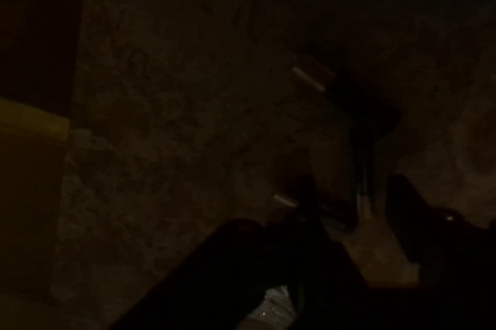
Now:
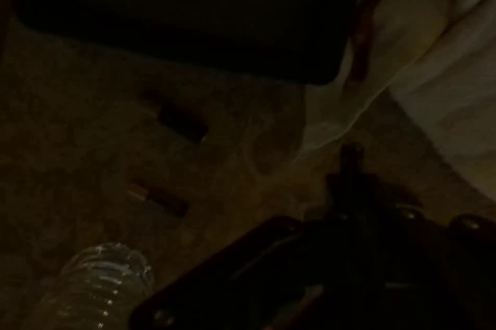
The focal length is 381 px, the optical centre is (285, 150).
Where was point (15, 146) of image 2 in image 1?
[114, 124]
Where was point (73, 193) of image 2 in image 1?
[194, 191]
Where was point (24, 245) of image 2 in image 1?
[134, 253]
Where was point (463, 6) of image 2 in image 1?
out of view
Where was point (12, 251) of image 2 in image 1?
[119, 259]
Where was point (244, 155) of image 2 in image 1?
[455, 144]
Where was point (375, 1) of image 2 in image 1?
out of view
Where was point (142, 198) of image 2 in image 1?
[291, 203]
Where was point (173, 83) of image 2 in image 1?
[355, 23]
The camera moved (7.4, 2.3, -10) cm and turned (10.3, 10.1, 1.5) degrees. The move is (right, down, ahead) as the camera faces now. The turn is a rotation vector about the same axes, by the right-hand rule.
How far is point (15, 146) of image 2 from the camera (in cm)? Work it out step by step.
In image 1: (114, 124)
Lens distortion: small
Corrected for the turn = (114, 124) rotated by (-10.3, -10.1, -1.5) degrees = (24, 200)
Disparity in y = 200 - 146 = 54 px
Pixels from centre = 200 - 150 = 50 px
Depth = (focal length × move down - pixels from centre × move ahead) / disparity = (381 × 2.3 - 50 × (-10)) / 54 = (876.3 - (-500)) / 54 = 1376.3 / 54 = 25.5 cm
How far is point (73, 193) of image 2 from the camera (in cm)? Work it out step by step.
In image 1: (194, 191)
Lens distortion: small
Corrected for the turn = (194, 191) rotated by (-10.3, -10.1, -1.5) degrees = (116, 271)
Disparity in y = 271 - 193 = 78 px
Pixels from centre = 271 - 150 = 121 px
Depth = (focal length × move down - pixels from centre × move ahead) / disparity = (381 × 2.3 - 121 × (-10)) / 78 = (876.3 - (-1210)) / 78 = 2086.3 / 78 = 26.7 cm
